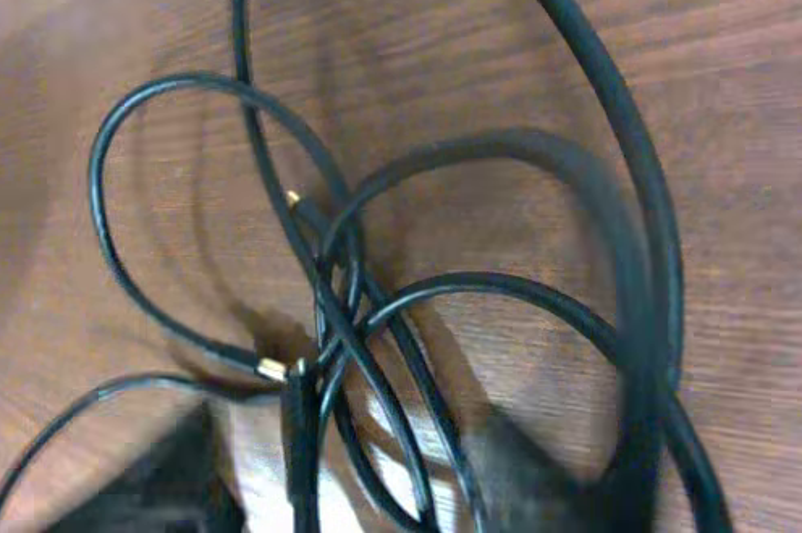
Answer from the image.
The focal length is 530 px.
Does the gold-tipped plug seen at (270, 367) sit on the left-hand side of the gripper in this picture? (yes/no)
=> Yes
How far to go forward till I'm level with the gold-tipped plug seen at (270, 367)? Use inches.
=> Approximately 3.9 inches.
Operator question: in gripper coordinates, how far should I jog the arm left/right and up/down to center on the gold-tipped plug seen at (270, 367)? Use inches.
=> Left 1.3 inches; down 2.5 inches.
